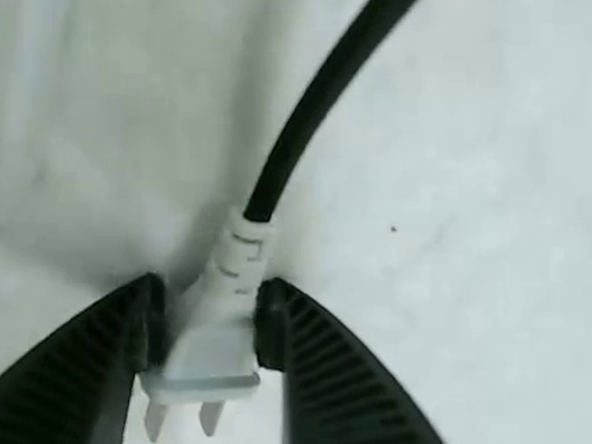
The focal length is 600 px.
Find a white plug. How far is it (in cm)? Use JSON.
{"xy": [208, 370], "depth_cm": 12.3}
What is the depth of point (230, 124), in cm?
10.0
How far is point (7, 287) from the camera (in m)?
0.120
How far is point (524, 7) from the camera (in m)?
0.087
